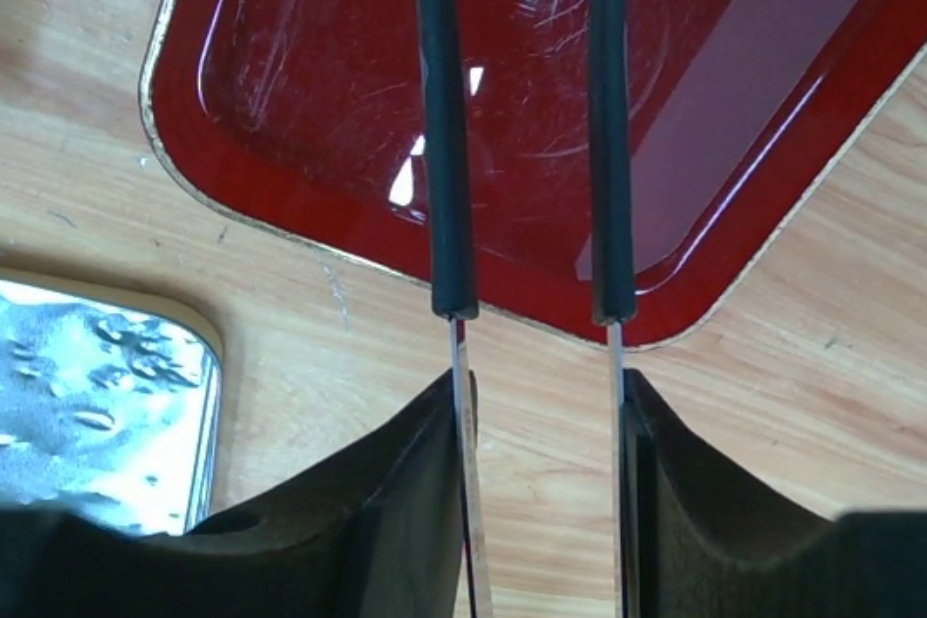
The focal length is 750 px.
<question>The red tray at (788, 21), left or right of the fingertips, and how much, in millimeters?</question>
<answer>Probably 65 millimeters right.</answer>
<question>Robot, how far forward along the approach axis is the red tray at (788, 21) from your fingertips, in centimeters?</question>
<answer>The red tray at (788, 21): 10.8 centimeters.</answer>
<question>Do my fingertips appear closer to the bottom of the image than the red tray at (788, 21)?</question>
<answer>Yes.</answer>
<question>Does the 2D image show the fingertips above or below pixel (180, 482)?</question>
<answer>The fingertips appear above pixel (180, 482) in the 2D image.</answer>
